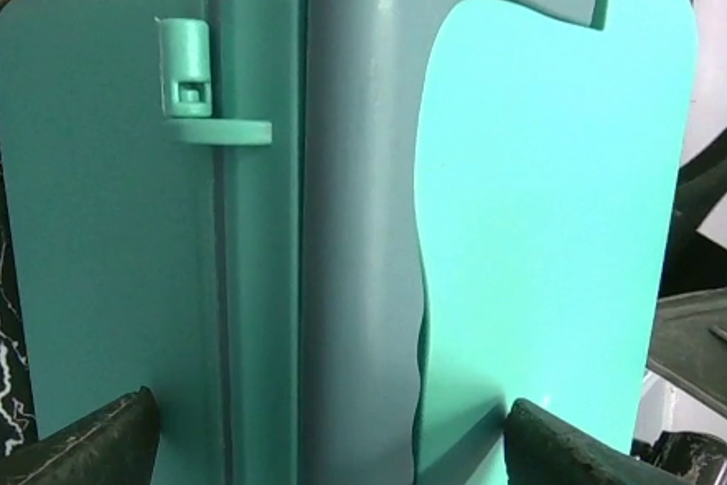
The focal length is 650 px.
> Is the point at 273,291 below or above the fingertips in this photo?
Above.
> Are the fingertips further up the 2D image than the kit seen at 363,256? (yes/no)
No.
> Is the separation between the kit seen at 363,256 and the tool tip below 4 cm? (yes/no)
No.
